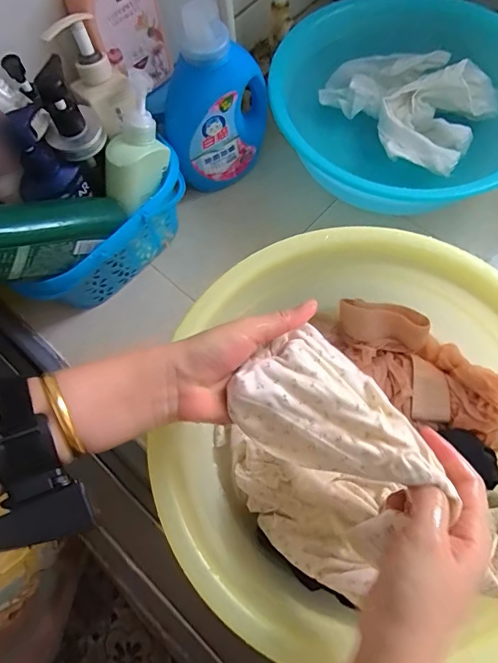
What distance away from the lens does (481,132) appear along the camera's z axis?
24.58 inches

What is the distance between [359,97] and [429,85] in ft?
0.32

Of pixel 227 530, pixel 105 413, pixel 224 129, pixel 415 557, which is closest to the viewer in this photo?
pixel 415 557

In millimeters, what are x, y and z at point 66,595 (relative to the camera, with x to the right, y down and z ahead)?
(-263, 382, 652)

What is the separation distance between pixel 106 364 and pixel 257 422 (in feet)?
0.39

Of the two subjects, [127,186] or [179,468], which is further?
[127,186]

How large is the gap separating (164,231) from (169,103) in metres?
0.16

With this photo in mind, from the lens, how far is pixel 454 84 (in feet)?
2.02

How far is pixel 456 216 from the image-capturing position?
64.1 centimetres

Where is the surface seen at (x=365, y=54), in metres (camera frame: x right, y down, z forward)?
(0.174, -0.413, 0.662)

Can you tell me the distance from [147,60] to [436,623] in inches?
24.96

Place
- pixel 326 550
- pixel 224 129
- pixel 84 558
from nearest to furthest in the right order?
pixel 326 550
pixel 224 129
pixel 84 558

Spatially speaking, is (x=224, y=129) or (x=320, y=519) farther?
(x=224, y=129)

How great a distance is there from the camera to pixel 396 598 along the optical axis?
24.9 cm

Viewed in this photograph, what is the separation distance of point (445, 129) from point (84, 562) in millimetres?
811

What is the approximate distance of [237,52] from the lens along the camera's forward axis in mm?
517

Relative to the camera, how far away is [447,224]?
63.4 cm

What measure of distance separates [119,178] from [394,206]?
1.138ft

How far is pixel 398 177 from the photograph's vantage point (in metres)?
0.62

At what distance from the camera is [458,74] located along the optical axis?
62.6 centimetres

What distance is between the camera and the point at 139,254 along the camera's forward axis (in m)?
0.58

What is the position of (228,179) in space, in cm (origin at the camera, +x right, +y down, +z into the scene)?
(-3.1, -22.5, 66.0)

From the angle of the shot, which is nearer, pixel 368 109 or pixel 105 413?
pixel 105 413
